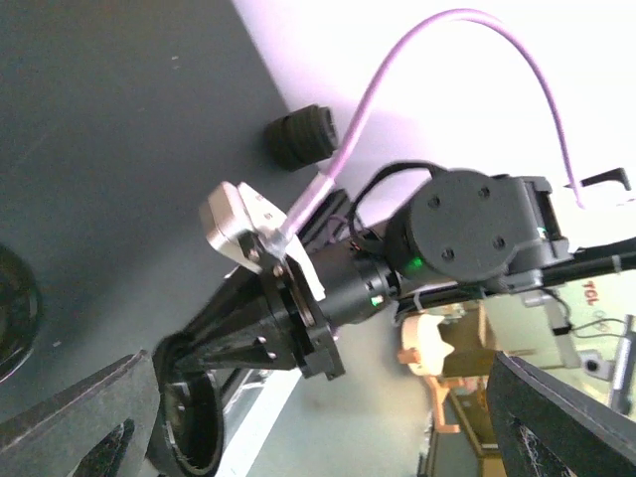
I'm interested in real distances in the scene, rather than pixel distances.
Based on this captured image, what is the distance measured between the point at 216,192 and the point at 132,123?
26.3 cm

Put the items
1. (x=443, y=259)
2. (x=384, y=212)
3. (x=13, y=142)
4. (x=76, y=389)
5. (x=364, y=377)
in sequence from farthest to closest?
(x=384, y=212) > (x=364, y=377) > (x=13, y=142) > (x=443, y=259) > (x=76, y=389)

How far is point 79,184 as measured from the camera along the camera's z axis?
353 millimetres

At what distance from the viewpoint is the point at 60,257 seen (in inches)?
12.72

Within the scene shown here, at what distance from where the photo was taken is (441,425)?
867mm

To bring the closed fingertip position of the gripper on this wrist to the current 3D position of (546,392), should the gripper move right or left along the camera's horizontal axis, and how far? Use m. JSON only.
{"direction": "right", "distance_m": 0.041}

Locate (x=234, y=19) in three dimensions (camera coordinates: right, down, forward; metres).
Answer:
(-0.142, -0.369, 0.643)

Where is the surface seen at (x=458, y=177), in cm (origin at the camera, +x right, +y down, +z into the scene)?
(7.1, -3.3, 19.9)

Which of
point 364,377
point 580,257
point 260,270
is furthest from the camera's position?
point 364,377

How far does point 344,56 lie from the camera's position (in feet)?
2.217

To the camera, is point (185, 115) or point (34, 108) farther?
point (185, 115)

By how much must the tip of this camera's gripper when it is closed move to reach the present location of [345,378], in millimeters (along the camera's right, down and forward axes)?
(41, 187, 533)

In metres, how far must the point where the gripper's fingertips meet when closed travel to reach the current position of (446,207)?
0.129

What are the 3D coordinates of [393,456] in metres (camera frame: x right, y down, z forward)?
(0.131, 0.382, 0.689)

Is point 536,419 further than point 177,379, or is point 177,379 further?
point 177,379

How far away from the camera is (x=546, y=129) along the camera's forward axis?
62.7cm

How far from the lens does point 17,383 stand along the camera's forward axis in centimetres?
27.7

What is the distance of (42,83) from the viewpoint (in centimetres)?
34.9

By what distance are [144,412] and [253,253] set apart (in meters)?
0.119

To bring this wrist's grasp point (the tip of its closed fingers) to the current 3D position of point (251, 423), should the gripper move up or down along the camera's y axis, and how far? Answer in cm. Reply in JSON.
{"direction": "down", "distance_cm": 17.4}

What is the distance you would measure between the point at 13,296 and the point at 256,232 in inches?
6.14

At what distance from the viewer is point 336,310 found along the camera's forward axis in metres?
0.255

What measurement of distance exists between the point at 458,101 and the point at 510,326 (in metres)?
2.754

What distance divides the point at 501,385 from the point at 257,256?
0.142 m

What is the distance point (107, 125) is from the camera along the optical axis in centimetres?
39.4

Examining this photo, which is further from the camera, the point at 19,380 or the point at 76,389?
the point at 19,380
